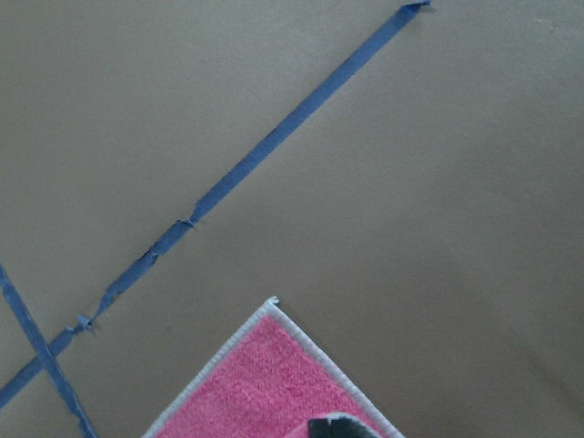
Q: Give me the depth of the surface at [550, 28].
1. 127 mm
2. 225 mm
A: 2
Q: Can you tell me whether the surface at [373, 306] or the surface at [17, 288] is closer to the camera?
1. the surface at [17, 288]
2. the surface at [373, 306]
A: 2
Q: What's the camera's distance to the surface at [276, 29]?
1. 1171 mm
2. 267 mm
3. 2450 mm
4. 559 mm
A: 2
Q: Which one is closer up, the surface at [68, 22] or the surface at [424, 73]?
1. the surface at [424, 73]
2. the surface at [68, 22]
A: 1
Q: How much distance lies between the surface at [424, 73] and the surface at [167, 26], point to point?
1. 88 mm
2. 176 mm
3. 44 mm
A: 2
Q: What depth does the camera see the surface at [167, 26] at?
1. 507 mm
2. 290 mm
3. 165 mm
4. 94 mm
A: 2
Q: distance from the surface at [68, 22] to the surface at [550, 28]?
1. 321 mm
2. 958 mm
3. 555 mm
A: 1
